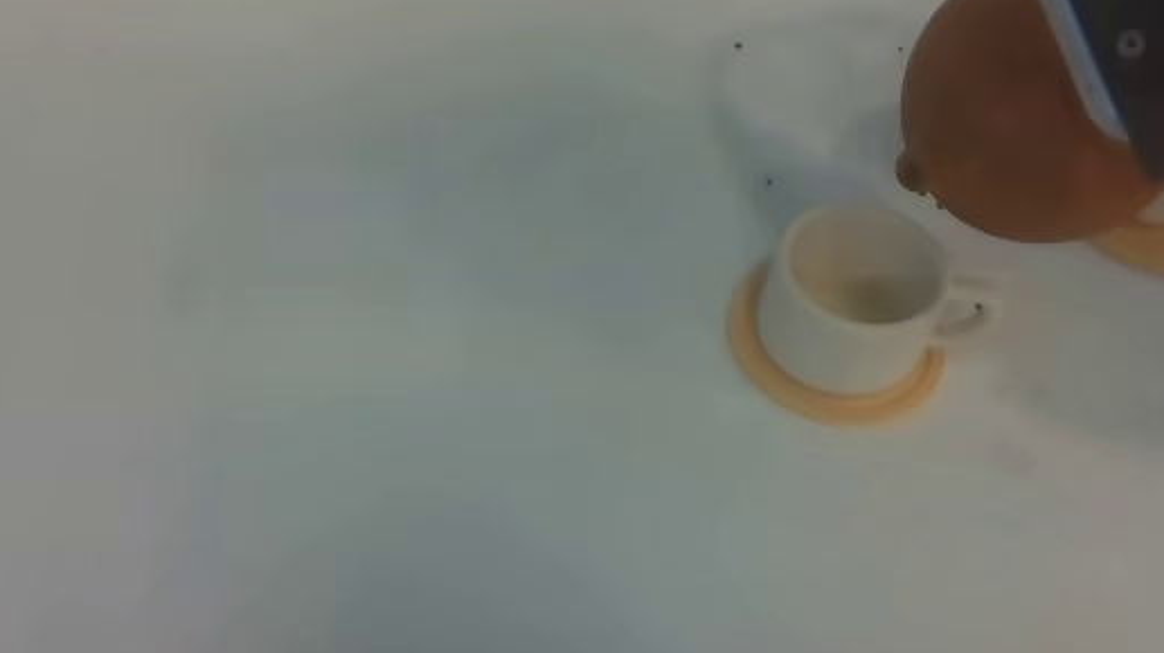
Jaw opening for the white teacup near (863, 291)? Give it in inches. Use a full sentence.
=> The span of the white teacup near (863, 291) from edge to edge is 2 inches.
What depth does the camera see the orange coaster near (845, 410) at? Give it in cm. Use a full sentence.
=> The orange coaster near (845, 410) sits 45 centimetres from the camera.
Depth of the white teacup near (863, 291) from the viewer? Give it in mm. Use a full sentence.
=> Seen from the camera, the white teacup near (863, 291) lies at a depth of 463 millimetres.
